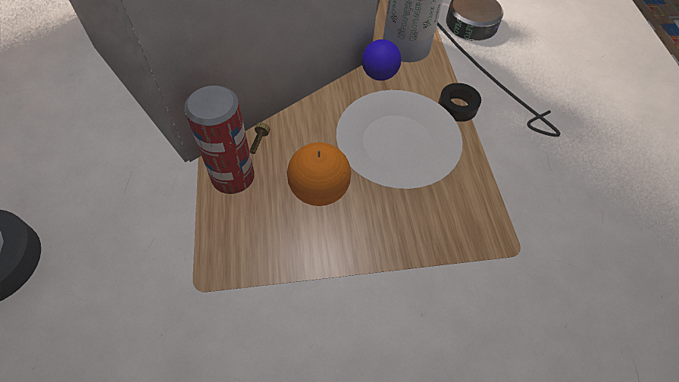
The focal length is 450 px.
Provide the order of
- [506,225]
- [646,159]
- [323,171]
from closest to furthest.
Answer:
[323,171], [506,225], [646,159]

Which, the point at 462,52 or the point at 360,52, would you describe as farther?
the point at 462,52

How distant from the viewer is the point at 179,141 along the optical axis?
53.3 centimetres

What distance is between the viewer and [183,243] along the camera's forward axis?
50.6 centimetres

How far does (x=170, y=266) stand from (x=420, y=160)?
32.7 centimetres

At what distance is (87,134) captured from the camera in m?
0.585

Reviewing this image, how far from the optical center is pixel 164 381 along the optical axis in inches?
16.84

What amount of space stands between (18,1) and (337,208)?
649 mm

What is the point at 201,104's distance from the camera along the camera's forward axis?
44.0 cm

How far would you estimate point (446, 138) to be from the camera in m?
0.585

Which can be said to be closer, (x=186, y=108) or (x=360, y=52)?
(x=186, y=108)

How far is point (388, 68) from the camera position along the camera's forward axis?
61.6cm

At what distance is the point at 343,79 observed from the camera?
2.145 ft

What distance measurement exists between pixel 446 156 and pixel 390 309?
0.212 m

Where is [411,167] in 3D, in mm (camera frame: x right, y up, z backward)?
(91, 29, -567)

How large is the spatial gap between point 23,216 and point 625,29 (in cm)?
92.2

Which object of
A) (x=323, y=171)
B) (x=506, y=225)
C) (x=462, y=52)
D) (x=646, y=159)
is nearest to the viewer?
(x=323, y=171)

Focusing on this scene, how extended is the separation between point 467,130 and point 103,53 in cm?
51.8

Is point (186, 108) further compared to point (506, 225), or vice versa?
point (506, 225)

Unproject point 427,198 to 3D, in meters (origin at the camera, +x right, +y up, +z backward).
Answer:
(0.109, -0.009, -0.548)

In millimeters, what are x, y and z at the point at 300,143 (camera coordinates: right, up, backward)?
(-52, 62, -588)

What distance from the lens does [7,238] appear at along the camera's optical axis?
18.29 inches

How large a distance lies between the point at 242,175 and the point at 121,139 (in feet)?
0.628
